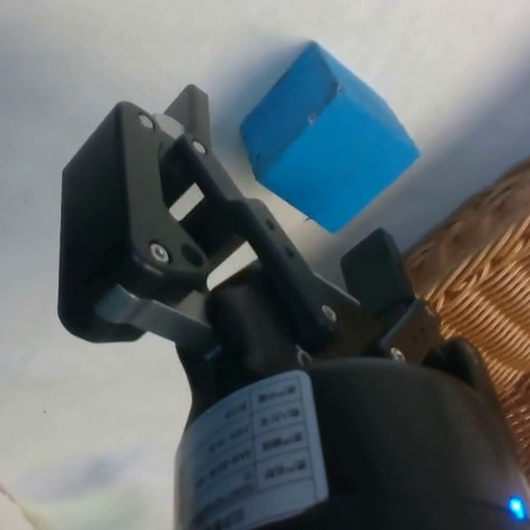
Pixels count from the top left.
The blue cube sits 27.4 cm from the camera.
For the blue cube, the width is 6.7 cm.
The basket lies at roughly 39.7 cm from the camera.
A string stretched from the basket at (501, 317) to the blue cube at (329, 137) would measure 19.1 cm.
